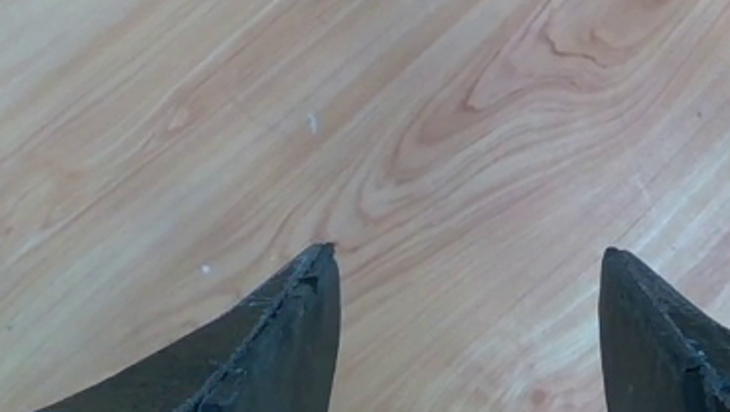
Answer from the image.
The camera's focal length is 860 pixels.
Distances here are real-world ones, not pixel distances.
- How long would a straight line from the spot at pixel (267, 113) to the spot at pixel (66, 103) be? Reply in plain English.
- The segment joining the spot at pixel (267, 113) and the spot at pixel (66, 103) has a length of 2.8 inches.
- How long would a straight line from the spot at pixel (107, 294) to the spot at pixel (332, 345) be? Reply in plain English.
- The segment joining the spot at pixel (107, 294) and the spot at pixel (332, 345) has a length of 7.5 inches.
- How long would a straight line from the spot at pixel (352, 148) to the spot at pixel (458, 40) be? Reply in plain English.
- The segment joining the spot at pixel (352, 148) and the spot at pixel (458, 40) has a length of 2.3 inches.
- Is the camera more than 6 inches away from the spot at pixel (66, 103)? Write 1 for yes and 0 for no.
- 1
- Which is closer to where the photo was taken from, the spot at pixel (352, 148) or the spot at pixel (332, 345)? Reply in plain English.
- Out of the spot at pixel (352, 148) and the spot at pixel (332, 345), closest to the camera is the spot at pixel (332, 345).
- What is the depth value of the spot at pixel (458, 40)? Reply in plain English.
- The spot at pixel (458, 40) lies at roughly 12.5 inches from the camera.
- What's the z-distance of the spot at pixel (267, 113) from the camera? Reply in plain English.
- The estimated depth of the spot at pixel (267, 113) from the camera is 12.5 inches.
